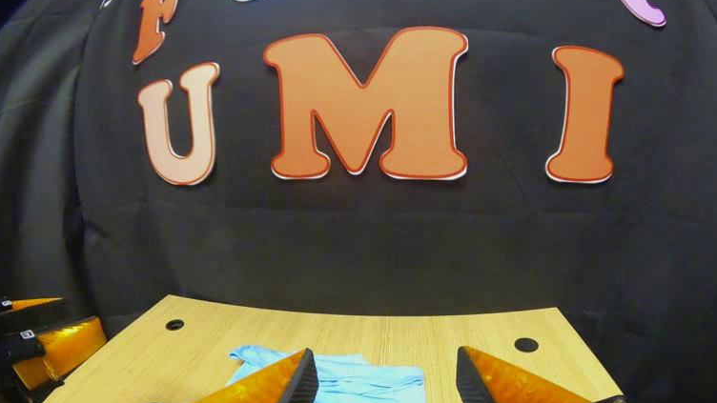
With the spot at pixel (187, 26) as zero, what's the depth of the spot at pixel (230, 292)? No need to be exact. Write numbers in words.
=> eighteen centimetres
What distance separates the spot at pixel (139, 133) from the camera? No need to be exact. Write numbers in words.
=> fifty-nine centimetres
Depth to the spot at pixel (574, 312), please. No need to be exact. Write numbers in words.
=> fifty-six centimetres
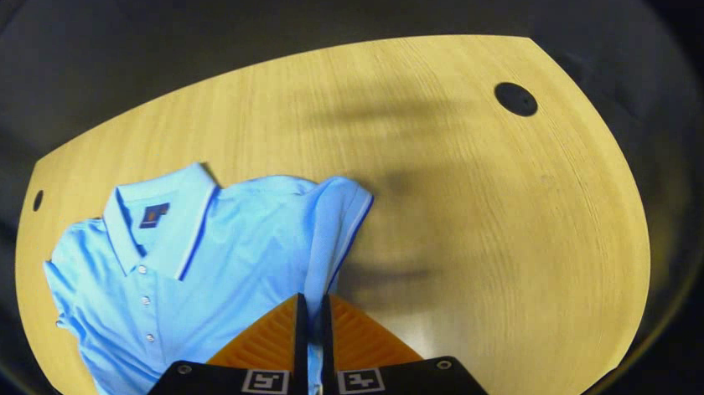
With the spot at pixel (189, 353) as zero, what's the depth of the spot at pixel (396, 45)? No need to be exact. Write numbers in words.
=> eleven centimetres
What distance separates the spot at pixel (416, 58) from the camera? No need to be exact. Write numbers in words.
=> twenty-seven centimetres
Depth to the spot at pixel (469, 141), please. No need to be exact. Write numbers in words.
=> twenty-three centimetres
